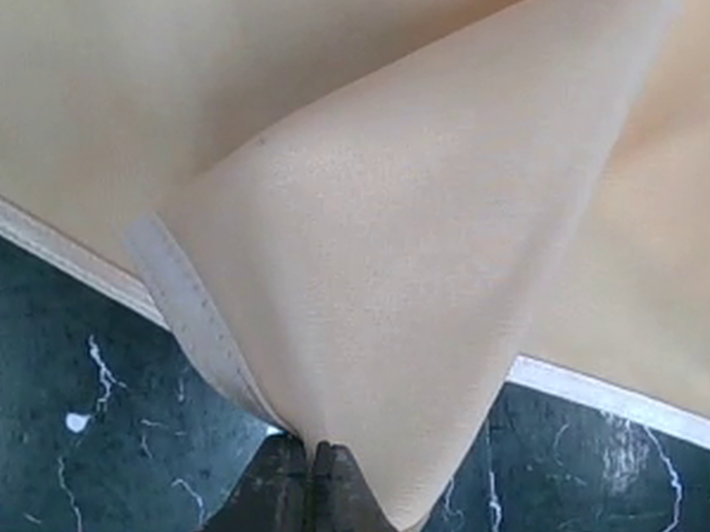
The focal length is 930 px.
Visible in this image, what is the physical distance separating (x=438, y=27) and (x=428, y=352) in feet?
0.303

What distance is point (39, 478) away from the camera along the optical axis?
9.43 inches

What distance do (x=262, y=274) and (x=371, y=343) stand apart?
0.093 ft

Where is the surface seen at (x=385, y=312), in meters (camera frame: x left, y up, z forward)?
(-0.006, -0.010, 0.197)

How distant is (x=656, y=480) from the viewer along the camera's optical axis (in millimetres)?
282

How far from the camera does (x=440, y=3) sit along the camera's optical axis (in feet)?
0.806

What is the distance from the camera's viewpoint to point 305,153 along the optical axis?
193 millimetres

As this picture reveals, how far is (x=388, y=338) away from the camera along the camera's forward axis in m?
0.196

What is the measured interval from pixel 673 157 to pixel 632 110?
1.9 cm

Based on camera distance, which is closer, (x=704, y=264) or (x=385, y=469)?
(x=385, y=469)

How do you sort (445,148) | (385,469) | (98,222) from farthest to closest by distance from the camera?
(98,222), (445,148), (385,469)

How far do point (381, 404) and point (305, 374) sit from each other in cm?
2.1

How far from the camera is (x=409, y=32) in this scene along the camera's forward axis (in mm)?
245

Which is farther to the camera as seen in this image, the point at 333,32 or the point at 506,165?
the point at 333,32

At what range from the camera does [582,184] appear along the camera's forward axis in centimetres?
22.4

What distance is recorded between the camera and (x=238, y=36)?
23.6 centimetres

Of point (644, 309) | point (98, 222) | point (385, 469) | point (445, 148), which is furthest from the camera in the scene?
point (644, 309)

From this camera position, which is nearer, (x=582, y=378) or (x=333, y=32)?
(x=333, y=32)

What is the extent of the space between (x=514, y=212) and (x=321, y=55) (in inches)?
2.60

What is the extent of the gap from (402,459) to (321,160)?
0.211ft

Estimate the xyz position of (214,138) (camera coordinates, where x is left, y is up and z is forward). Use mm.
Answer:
(35, 32, 236)

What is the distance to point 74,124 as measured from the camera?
0.756 feet

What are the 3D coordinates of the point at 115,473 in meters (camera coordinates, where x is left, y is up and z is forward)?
(0.065, -0.056, 0.244)
